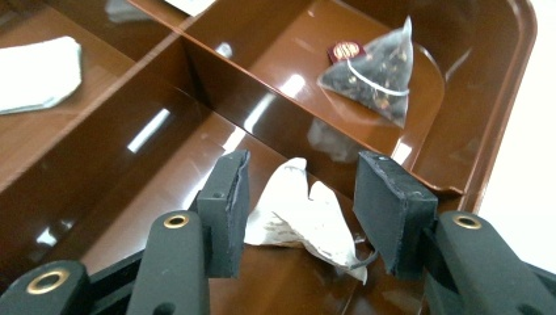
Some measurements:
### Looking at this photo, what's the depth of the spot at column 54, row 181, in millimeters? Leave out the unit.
102

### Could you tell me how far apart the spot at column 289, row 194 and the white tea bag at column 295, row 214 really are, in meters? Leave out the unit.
0.009

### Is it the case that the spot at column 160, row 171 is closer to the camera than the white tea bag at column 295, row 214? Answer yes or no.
no

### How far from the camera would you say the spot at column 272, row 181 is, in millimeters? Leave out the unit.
128

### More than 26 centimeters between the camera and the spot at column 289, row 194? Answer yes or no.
no

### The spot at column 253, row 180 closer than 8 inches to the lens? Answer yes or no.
yes

